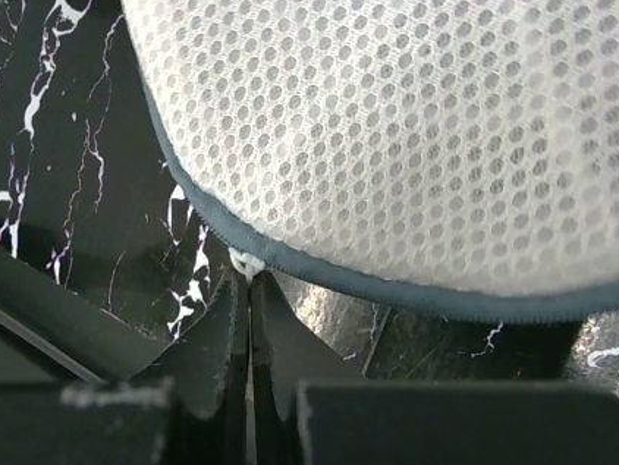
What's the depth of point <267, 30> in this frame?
About 4.7 in.

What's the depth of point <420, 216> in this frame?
About 4.4 in.

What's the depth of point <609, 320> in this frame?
About 7.4 in.

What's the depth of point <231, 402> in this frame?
About 2.8 in.

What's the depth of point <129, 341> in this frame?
About 10.4 in.

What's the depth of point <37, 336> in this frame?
About 11.5 in.

